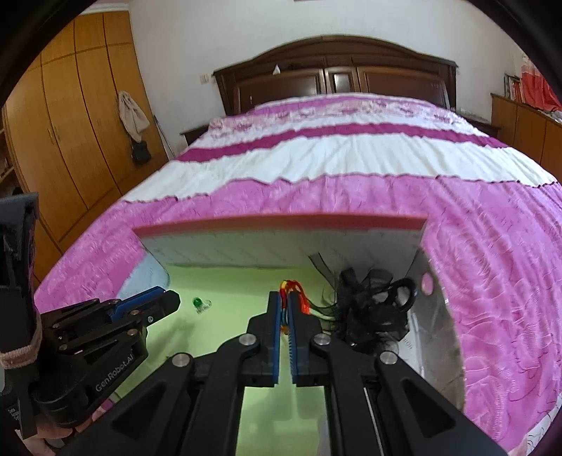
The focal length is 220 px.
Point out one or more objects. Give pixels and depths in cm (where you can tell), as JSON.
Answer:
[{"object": "cord bracelet", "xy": [293, 286]}, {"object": "wooden wardrobe", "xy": [70, 123]}, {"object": "green bead earring", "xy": [198, 303], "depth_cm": 20.4}]

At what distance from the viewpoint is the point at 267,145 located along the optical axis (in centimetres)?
61.8

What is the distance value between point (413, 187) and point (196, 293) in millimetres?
341

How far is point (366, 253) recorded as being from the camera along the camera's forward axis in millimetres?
154

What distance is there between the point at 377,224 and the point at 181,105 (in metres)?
2.269

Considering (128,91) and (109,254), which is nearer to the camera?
(109,254)

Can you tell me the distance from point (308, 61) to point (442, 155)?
4.763 ft

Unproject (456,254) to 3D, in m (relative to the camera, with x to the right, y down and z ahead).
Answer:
(0.186, 0.011, 0.173)

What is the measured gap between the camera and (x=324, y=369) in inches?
2.61

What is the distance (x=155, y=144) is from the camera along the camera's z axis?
1.809 meters

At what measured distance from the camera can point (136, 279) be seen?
19.5cm

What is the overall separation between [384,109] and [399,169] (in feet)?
2.417

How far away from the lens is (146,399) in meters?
0.044

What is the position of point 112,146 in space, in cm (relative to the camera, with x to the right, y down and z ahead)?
(-151.3, -87.9, 133.3)

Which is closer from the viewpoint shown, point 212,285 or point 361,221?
point 361,221

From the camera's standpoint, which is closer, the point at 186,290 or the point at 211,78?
the point at 186,290

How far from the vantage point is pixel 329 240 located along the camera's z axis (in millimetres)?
153

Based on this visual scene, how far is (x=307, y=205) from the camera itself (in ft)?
0.962
